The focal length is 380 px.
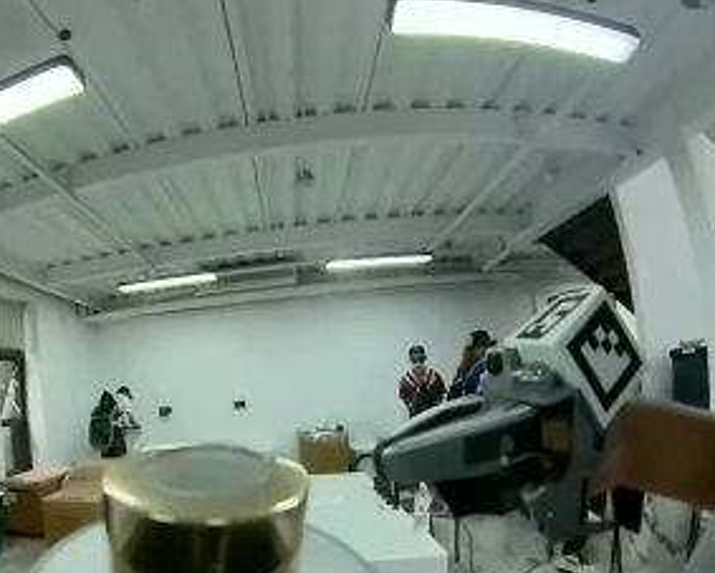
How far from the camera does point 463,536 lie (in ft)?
8.902

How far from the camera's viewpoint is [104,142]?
2.073 meters

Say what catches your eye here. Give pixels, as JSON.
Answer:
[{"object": "shiny gold cylindrical cap", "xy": [205, 541]}]

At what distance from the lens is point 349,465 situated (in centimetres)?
442.8

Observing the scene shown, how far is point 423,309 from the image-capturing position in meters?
5.418

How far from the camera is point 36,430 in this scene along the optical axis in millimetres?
3015

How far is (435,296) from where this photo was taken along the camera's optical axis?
5500 mm

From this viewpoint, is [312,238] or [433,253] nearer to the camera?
[312,238]

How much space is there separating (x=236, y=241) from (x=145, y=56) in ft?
7.718

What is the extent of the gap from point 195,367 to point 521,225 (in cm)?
416.8

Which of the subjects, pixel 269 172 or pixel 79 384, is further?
pixel 79 384

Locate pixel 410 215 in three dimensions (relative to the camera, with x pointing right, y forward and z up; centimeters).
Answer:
(55.0, 427.8, 72.6)

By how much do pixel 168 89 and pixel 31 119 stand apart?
786 millimetres

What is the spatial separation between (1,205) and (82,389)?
298.3 centimetres

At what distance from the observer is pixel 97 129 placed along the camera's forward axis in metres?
1.946

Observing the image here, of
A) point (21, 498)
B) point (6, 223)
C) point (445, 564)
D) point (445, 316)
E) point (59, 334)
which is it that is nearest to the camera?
point (445, 564)

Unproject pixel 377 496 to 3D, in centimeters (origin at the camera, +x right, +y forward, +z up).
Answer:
(18.7, 210.2, -119.5)

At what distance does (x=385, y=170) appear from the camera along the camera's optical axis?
3.337m
